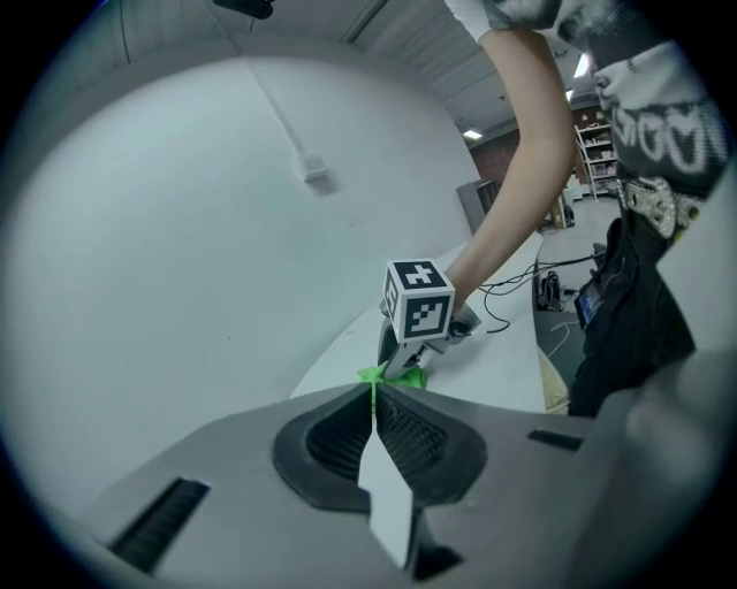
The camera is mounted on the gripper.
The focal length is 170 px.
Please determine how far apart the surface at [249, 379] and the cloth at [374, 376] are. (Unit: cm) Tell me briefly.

Looks like 42.1 cm.

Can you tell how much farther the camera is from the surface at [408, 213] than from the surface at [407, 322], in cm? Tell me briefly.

Just about 65.0 cm.

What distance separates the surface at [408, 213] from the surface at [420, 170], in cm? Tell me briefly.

Looks like 38.2 cm.

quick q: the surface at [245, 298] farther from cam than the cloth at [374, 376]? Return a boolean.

True

